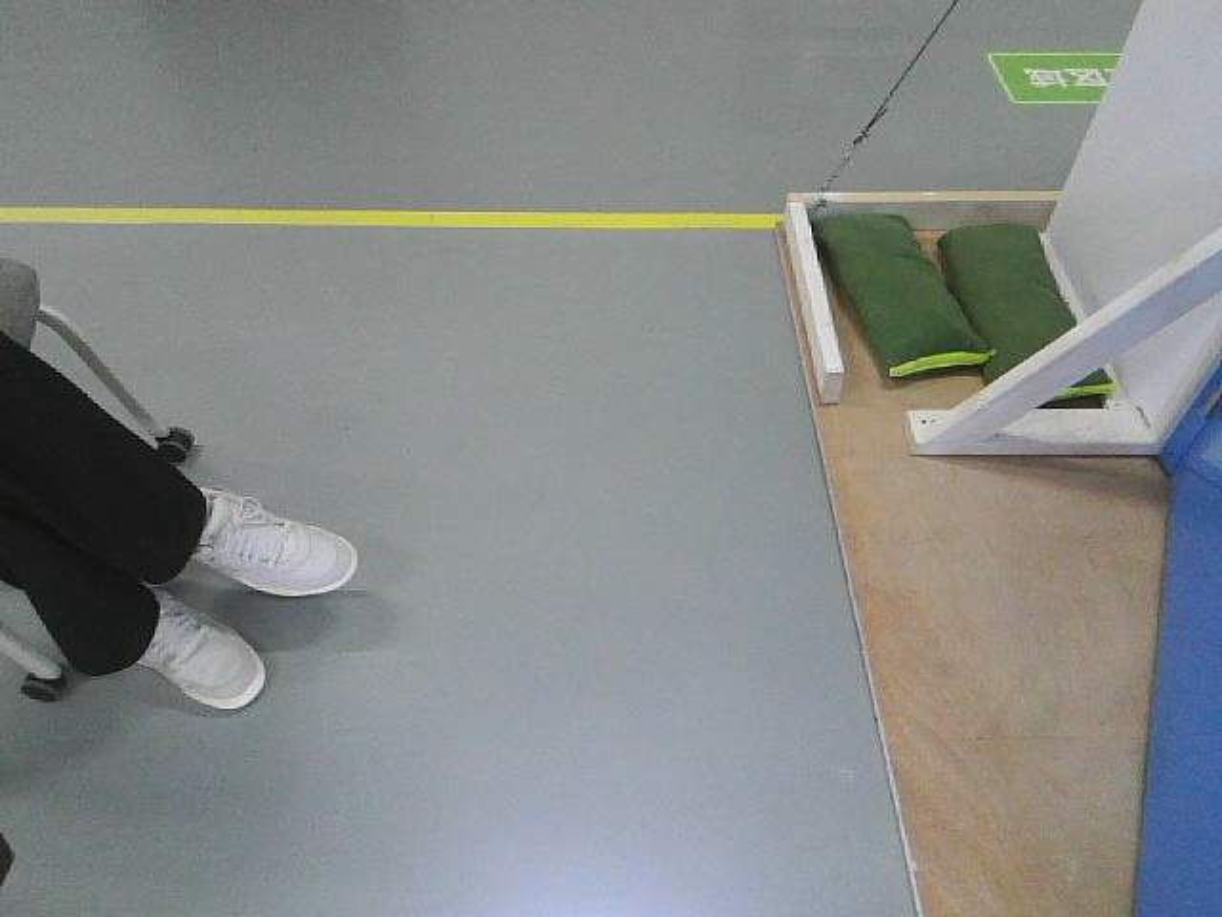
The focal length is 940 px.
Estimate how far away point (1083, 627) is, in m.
1.414
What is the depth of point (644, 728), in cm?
134.8
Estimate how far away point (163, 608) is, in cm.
133.2
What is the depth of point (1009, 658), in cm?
139.8
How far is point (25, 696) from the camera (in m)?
1.364
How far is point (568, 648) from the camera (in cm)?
142.4
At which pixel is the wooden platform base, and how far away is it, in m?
(1012, 597), 1.474 m
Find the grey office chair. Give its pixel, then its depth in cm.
(23, 318), 128.5 cm
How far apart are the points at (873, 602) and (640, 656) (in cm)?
37.1
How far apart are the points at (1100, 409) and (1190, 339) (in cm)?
22.2
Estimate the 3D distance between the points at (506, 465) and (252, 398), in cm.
52.5
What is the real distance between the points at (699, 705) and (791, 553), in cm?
31.4
